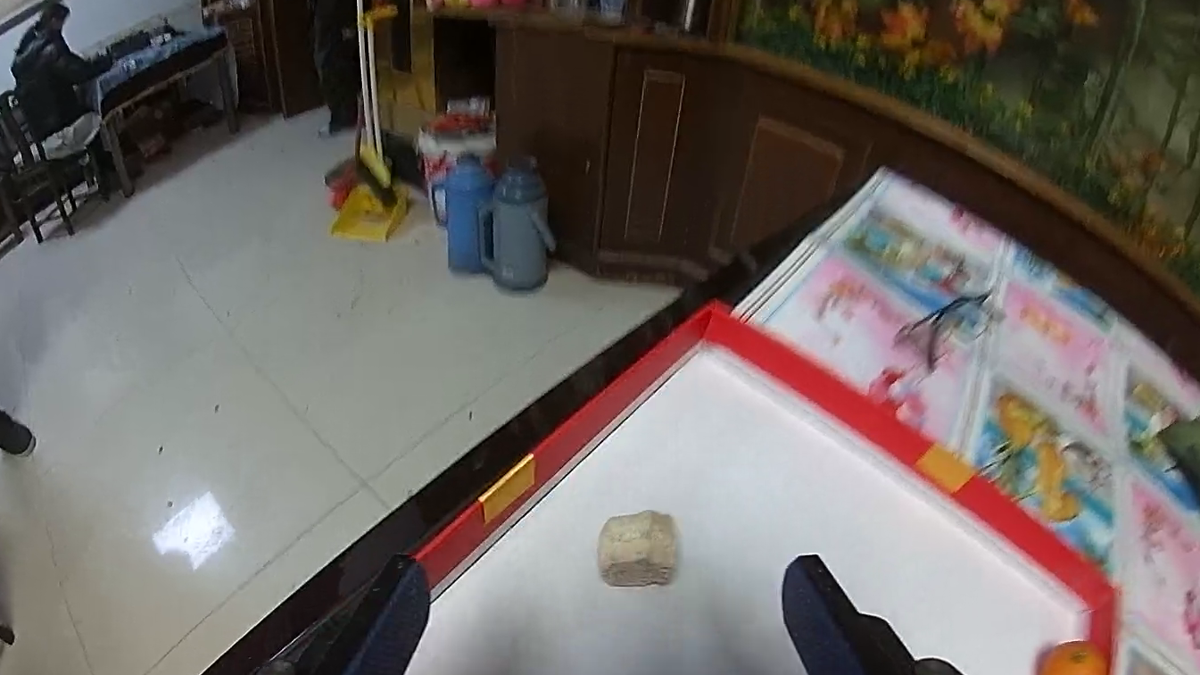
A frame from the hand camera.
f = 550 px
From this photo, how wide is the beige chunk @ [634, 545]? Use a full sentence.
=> A gripper closing on the beige chunk @ [634, 545] needs an opening of about 1.0 in.
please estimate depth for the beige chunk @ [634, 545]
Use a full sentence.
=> The beige chunk @ [634, 545] appears at a camera distance of 6.7 in.
